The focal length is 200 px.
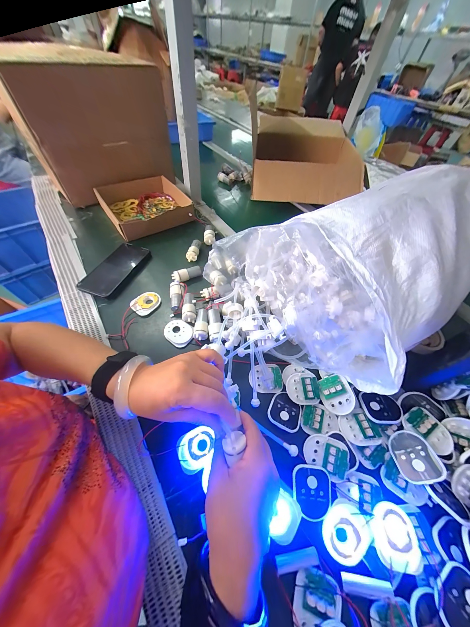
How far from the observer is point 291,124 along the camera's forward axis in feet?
2.567

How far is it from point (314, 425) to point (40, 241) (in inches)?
56.62

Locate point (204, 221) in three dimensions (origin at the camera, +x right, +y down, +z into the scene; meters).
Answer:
(-0.093, -0.277, 0.598)

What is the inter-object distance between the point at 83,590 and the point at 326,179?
88.8 cm

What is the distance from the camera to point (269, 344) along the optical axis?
13.56 inches

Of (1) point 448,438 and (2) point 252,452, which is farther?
(1) point 448,438

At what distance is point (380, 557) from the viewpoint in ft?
0.756

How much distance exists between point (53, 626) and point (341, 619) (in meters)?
0.270

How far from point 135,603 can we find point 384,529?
278mm

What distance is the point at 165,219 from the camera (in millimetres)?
536

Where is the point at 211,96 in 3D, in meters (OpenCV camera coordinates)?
(-0.221, -2.015, 1.840)

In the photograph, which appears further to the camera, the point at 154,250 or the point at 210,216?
the point at 210,216

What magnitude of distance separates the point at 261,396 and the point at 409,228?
0.361 m

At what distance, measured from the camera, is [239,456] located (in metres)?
0.210

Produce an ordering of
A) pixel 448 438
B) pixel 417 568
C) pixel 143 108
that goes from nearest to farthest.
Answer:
1. pixel 417 568
2. pixel 448 438
3. pixel 143 108

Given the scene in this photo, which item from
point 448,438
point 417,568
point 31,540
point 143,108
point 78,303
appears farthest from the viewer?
point 143,108

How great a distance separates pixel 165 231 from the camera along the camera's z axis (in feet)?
1.841

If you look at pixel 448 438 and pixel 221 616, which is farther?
pixel 448 438

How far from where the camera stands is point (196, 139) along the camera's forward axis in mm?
481

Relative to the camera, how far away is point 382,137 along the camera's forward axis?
167.7 centimetres

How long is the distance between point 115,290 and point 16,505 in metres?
0.343

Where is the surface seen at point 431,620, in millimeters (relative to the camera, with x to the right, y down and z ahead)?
(205, 321, 208)

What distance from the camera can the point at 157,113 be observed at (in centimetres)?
50.7
